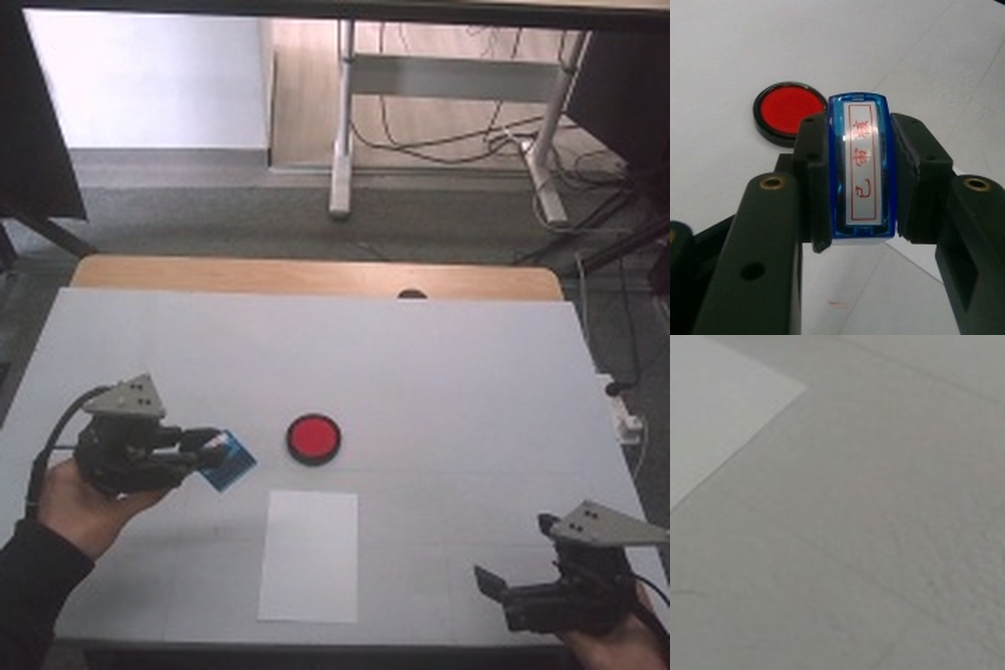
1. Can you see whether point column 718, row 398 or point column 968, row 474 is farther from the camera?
Point column 718, row 398
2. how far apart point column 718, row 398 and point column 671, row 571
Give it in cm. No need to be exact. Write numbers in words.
Nine centimetres
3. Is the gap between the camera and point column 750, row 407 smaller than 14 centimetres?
No
